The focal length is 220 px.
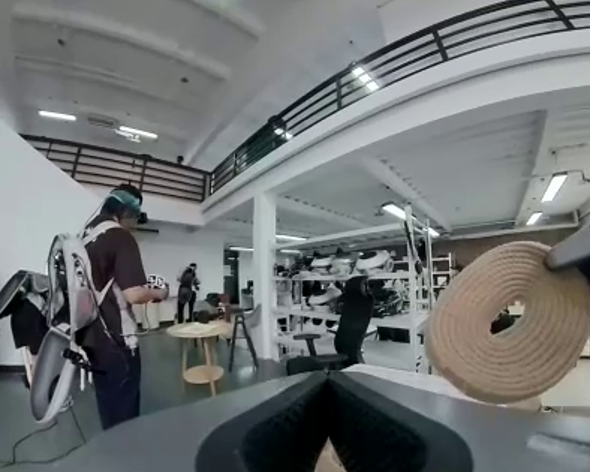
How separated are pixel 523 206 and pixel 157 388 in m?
6.63

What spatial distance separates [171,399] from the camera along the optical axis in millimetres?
1776

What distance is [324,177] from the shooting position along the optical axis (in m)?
3.35

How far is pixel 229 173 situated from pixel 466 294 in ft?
16.12

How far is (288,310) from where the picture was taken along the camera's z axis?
9.005ft

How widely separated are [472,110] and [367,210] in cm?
363.3

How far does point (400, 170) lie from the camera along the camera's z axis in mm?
2968

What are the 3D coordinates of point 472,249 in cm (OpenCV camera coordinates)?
(494.2, 28.7, 515.4)

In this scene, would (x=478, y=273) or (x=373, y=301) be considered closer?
(x=478, y=273)

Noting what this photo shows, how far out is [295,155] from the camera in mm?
2752

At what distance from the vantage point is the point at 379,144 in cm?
196.9

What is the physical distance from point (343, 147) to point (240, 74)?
14.541 ft

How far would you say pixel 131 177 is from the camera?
4150mm

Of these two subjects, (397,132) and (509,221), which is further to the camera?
(509,221)

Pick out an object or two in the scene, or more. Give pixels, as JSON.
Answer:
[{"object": "lid", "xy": [509, 321]}]

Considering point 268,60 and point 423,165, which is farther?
point 268,60

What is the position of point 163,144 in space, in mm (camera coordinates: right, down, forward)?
(-4634, -3239, 7380)

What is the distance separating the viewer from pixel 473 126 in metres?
1.84
